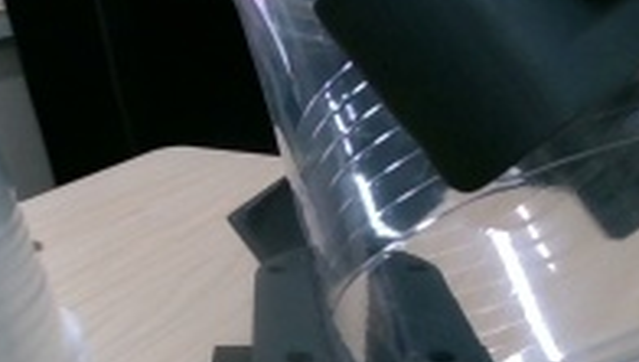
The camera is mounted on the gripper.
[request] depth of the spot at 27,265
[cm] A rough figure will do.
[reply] Somewhere near 15 cm.
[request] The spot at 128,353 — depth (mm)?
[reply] Depth: 338 mm.
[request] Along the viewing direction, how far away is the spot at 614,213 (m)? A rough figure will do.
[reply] The depth is 0.08 m.
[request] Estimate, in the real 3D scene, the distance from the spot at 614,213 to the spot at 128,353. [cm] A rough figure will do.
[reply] roughly 30 cm
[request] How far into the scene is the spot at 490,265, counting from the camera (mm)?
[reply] Roughly 78 mm from the viewpoint.
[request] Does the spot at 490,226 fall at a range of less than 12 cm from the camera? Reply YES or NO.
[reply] YES.
